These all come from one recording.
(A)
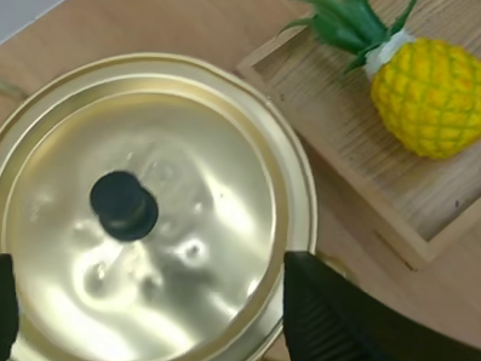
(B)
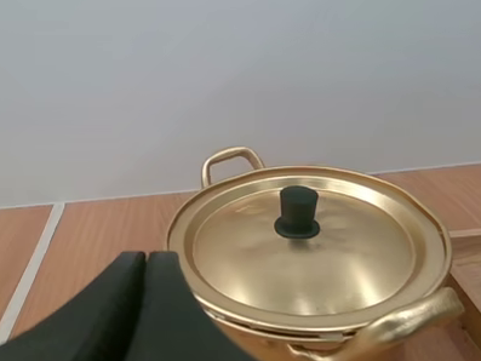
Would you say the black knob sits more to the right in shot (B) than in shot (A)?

yes

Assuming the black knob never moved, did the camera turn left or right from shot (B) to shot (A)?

right

